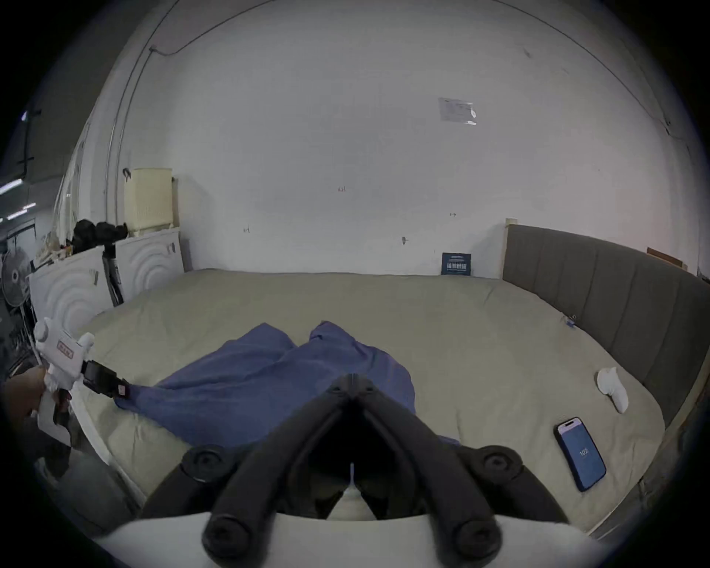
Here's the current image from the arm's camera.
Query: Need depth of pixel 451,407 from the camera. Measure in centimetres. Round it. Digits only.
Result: 30
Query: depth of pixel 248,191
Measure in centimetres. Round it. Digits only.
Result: 115
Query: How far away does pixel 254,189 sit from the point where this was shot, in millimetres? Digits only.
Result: 1136
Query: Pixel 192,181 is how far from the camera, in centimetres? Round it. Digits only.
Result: 117
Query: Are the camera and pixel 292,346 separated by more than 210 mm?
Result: Yes.
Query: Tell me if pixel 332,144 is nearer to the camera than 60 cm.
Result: No.
